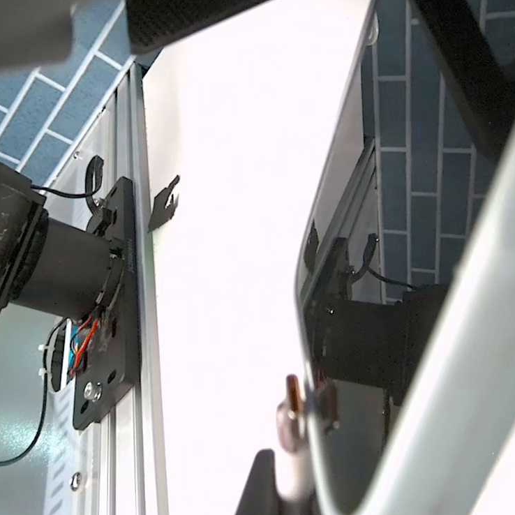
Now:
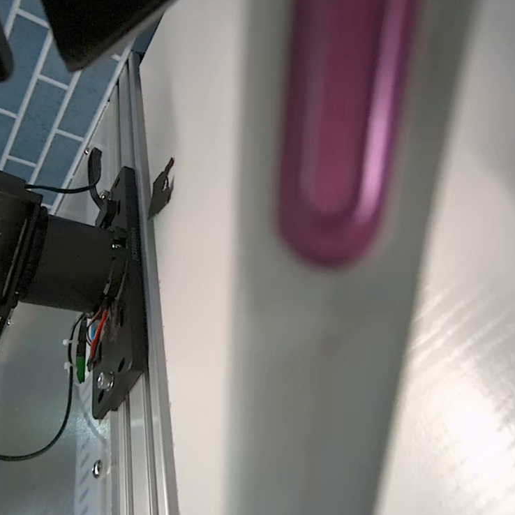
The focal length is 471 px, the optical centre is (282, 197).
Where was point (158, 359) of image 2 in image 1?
[153, 372]
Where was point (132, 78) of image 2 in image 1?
[133, 89]
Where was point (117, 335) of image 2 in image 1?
[107, 345]
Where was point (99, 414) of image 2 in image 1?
[81, 425]
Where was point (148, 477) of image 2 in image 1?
[136, 492]
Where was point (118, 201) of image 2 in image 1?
[115, 210]
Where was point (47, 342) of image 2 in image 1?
[16, 346]
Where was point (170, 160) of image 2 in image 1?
[176, 177]
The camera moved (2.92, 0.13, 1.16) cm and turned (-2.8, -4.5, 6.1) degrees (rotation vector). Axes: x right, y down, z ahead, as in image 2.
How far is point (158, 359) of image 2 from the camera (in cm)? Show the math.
Same point in image 1: (153, 372)
Lens distortion: small, but non-square pixels can throw off triangulation
Depth ≈ 28.8 cm
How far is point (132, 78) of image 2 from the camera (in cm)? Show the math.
Same point in image 1: (133, 89)
Lens distortion: small, but non-square pixels can throw off triangulation
Depth ≈ 53.6 cm
